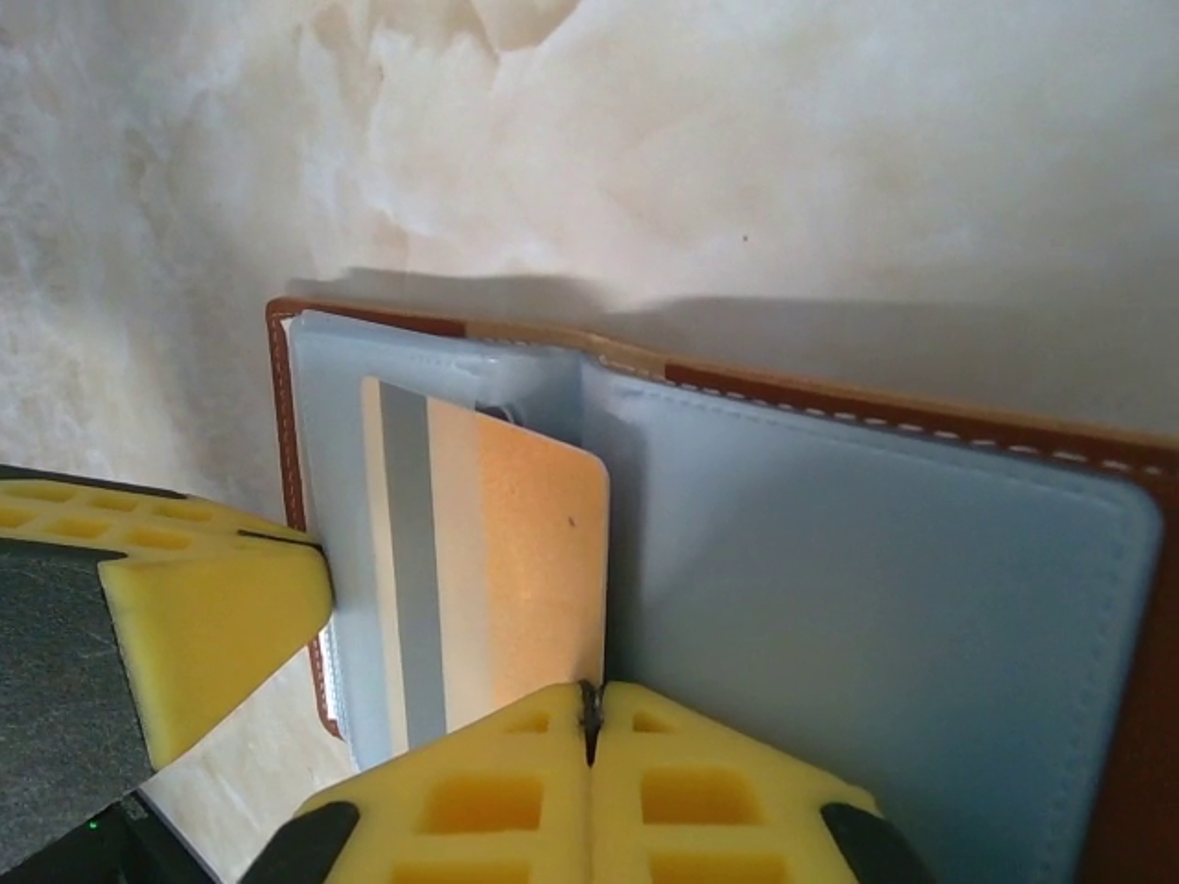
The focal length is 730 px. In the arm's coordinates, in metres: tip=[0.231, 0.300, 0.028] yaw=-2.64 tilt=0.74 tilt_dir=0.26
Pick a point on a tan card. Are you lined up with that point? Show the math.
Tan card: pixel (489, 511)
Where the gripper would land if lowered straight down: (670, 667)
Gap right in the image: about -0.020 m
Gap up in the image: about 0.024 m
Image right, in the arm's axes = (cos(yaw), sin(yaw)) = (cos(-2.64), sin(-2.64)) = (-0.877, -0.481)
Image up, in the arm's axes = (-sin(yaw), cos(yaw)) = (0.481, -0.877)
Move = gap right * image right + gap up * image up = -0.020 * (-0.877, -0.481) + 0.024 * (0.481, -0.877) = (0.029, -0.011) m
Goal = tip + move = (0.231, 0.300) + (0.029, -0.011) = (0.260, 0.289) m
Distance to move = sqrt(0.029^2 + (-0.011)^2) = 0.031 m
Lined up (within 0.02 m)? 0.031 >= 0.02, so no
